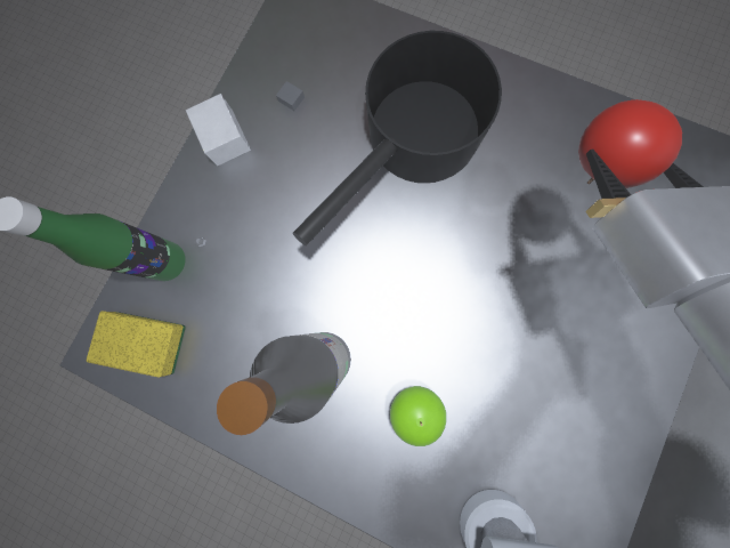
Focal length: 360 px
<question>whether the bottle seen at 95,240 is farther from the viewer than the spot at pixel 614,301
Answer yes or no.</question>
<answer>No.</answer>
<question>how far apart the block seen at 290,96 and the box seen at 218,129
Give it in cm. A rough figure will do.</question>
<answer>12 cm.</answer>
<question>In this image, is the spot at pixel 590,139 over 60 cm away from the camera? Answer yes or no.</question>
<answer>No.</answer>
<question>How far does the pot seen at 421,113 lie from the point of view of this shot? Give it in cm. A rough figure will do.</question>
<answer>55 cm.</answer>
<question>Say the depth of the box seen at 218,129. Give it in cm. A rough figure will do.</question>
<answer>52 cm.</answer>
<question>depth of the spot at pixel 378,272
Give it in cm. A rough figure will do.</question>
<answer>52 cm.</answer>
<question>Tell me the distance from the camera to the block seen at 290,96. Give it in cm. A rough figure will do.</question>
<answer>55 cm.</answer>
